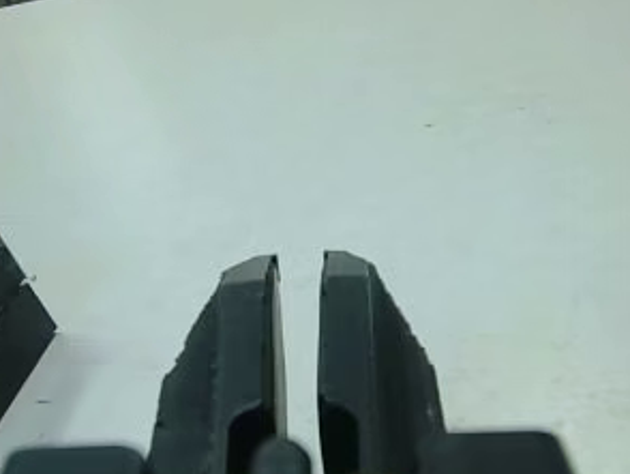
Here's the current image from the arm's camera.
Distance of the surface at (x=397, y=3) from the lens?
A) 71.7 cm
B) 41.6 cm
B
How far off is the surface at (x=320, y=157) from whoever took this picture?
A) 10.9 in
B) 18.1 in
A
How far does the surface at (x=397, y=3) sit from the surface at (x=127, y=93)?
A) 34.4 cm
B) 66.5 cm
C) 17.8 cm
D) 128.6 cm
C
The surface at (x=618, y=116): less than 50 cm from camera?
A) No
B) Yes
B
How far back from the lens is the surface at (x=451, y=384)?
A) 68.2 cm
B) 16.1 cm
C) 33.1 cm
B
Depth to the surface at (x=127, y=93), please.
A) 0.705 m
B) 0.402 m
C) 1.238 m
B
